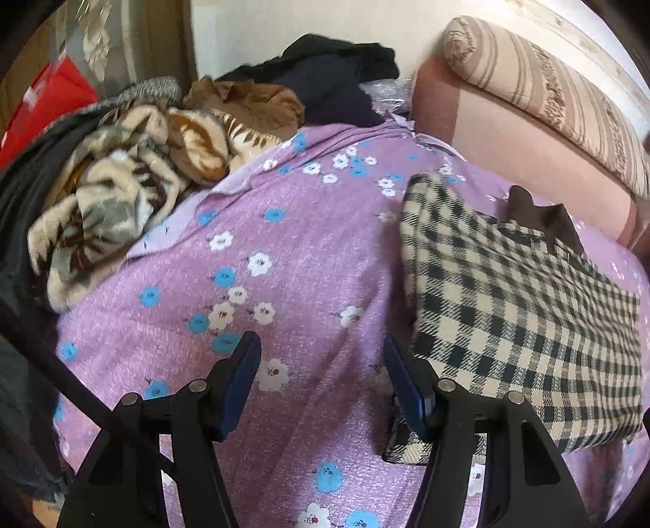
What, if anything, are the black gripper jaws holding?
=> nothing
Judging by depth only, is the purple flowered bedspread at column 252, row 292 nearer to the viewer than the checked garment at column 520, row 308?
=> No
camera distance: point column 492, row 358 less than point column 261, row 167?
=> Yes
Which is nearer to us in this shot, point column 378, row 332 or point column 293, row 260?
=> Point column 378, row 332
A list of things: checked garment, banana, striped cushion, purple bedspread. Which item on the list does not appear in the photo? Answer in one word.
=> banana
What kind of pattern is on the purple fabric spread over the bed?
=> blue and white flowers
